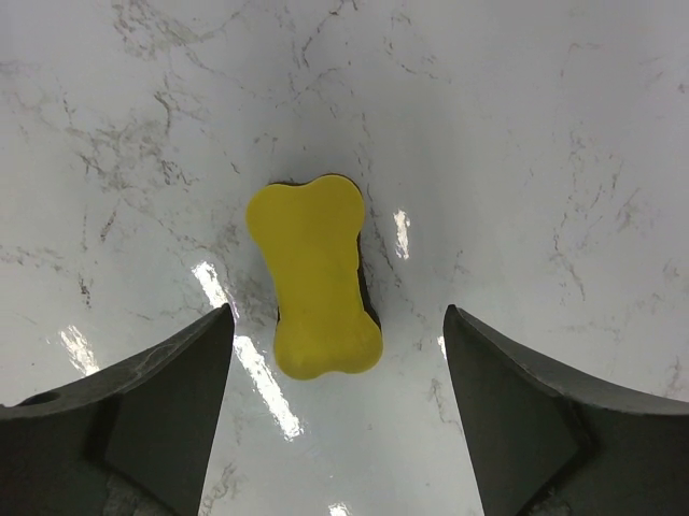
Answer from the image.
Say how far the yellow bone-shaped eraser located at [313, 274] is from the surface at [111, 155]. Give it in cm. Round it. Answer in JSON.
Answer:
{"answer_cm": 9}
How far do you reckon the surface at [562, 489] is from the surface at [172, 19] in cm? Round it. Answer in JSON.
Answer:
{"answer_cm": 17}
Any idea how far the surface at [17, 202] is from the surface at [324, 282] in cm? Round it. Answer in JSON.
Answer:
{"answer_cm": 12}
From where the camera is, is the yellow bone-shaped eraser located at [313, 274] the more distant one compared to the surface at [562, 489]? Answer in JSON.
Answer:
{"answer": true}
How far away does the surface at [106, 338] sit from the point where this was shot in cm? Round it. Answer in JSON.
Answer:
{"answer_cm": 17}
